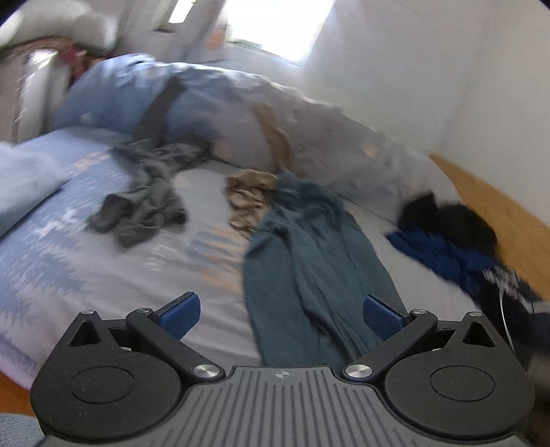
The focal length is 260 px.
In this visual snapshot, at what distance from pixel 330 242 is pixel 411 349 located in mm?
483

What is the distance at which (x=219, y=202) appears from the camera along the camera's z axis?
21.46 inches

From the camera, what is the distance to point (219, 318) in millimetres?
295

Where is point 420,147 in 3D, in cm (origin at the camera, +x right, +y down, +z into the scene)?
(91.2, -58.6, 147.8)

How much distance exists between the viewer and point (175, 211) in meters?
0.400

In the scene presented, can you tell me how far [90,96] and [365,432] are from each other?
1012 millimetres

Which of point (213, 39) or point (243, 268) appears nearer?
point (243, 268)

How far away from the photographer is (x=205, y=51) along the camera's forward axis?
1.042m

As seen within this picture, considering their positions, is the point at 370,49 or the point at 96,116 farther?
the point at 370,49

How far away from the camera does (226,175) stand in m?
0.689

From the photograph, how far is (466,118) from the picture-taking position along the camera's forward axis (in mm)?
1244

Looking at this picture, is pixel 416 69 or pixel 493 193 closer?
pixel 493 193

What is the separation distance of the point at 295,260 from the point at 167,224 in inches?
8.79

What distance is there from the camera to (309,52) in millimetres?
1170

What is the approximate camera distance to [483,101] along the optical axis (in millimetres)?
1086

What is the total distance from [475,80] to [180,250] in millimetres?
1973

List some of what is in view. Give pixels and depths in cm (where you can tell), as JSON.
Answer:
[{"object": "teal-blue garment", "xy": [309, 261], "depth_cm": 44.3}, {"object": "bunched duvet", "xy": [241, 113], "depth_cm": 71.7}, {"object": "pale blue pillow", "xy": [24, 182]}, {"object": "crumpled grey garment", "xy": [144, 199], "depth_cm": 37.8}, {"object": "royal-blue garment", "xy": [443, 256], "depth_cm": 78.6}]

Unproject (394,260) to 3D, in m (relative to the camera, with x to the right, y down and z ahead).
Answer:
(0.305, 0.069, 0.667)
